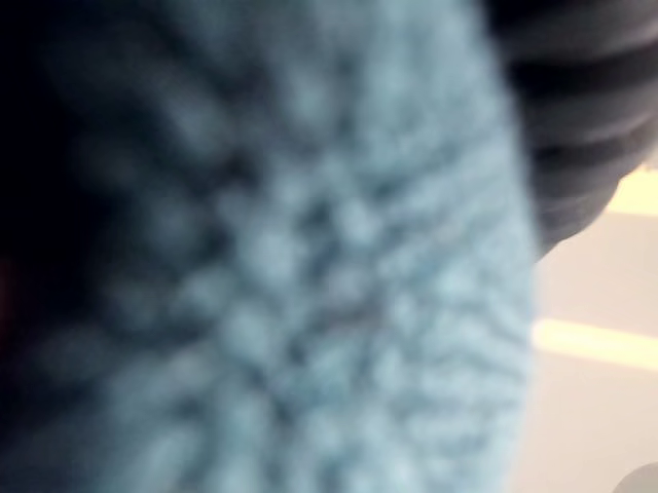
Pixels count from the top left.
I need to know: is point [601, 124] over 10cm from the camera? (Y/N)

N

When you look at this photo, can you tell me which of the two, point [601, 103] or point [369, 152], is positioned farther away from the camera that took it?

point [601, 103]

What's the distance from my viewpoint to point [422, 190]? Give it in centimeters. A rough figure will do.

about 5cm

